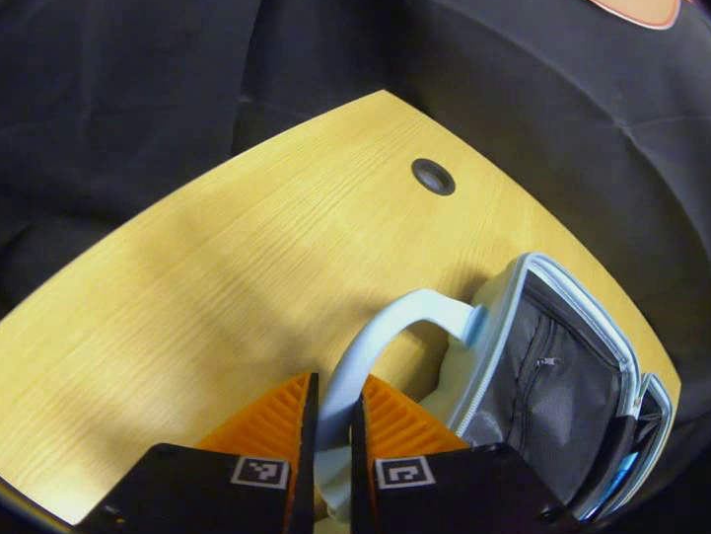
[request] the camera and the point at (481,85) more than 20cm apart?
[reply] Yes.
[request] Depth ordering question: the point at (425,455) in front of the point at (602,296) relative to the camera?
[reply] Yes.
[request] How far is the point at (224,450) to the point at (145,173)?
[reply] 56.7cm.
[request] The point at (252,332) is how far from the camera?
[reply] 14.7cm.
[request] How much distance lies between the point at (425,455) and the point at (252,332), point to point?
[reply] 10.5cm.
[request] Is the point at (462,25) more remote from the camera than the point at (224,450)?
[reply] Yes.
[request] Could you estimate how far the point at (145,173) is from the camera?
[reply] 45.0cm.
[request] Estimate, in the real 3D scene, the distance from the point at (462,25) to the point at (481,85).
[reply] 8.9cm.
